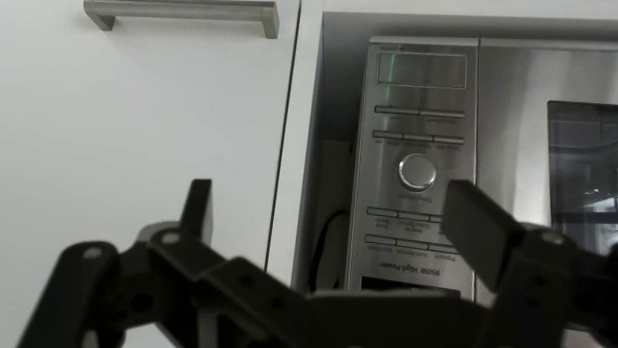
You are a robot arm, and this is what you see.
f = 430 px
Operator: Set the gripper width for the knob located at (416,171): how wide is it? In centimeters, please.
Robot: 2.8 cm.
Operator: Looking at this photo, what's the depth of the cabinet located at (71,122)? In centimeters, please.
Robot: 38.2 cm.
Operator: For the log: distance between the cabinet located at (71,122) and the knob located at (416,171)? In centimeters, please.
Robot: 29.2 cm.
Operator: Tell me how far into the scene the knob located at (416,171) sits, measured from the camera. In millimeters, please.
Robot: 325 mm.
